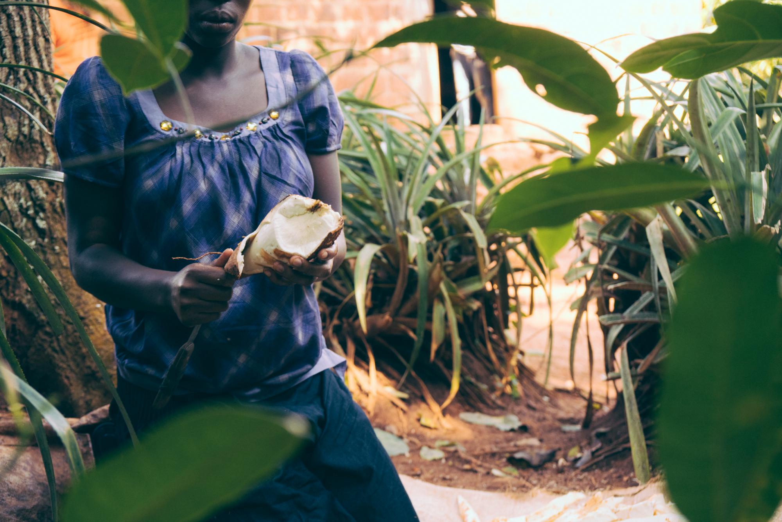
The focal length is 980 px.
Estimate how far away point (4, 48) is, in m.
1.66
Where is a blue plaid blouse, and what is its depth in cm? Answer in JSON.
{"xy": [208, 219], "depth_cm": 139.2}
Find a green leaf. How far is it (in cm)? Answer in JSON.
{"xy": [527, 56], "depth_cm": 71.1}
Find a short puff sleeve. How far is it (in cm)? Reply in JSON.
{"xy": [91, 125], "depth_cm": 133.3}
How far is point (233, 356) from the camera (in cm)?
139.8
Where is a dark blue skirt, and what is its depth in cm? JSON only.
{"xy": [321, 464], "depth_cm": 143.3}
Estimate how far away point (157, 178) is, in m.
1.37
